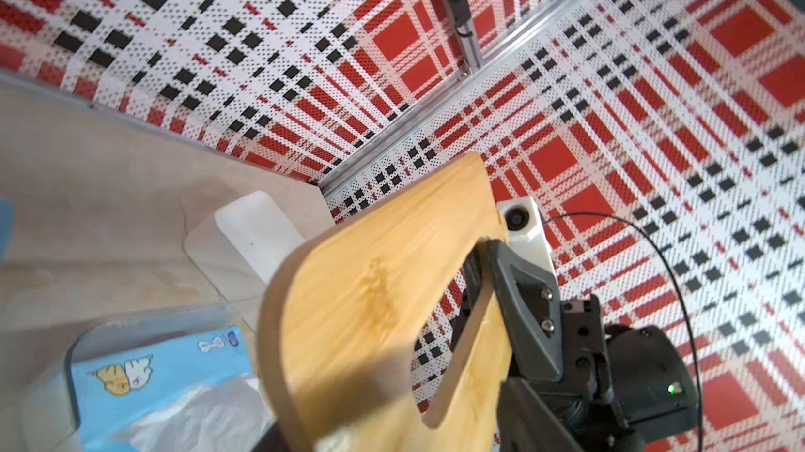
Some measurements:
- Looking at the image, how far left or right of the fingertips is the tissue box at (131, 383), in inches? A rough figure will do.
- 8 inches left.
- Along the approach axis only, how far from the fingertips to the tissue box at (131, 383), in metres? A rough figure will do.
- About 0.09 metres along the axis.
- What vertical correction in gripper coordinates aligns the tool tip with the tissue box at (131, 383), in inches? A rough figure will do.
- Go 5 inches down.
